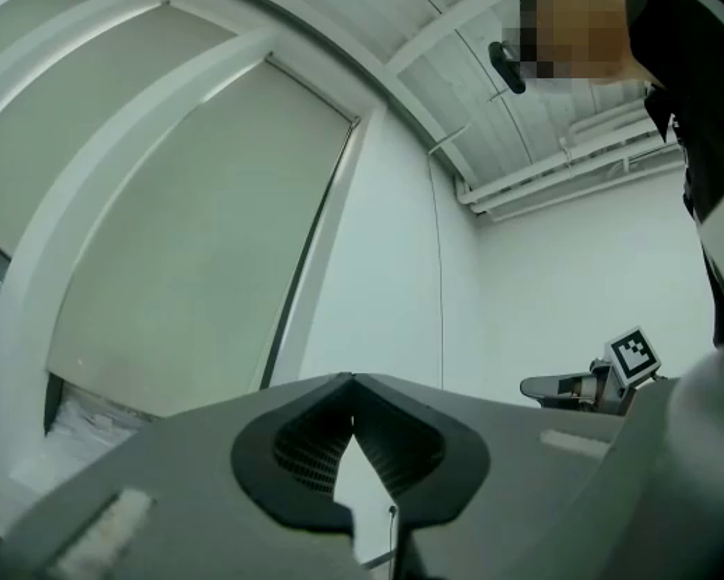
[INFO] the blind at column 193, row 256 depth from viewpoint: 0.565 m
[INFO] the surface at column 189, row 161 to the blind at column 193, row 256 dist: 0.372 m
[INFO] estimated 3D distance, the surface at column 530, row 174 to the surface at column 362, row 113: 1.290 m
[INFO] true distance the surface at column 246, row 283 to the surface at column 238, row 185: 0.389 m
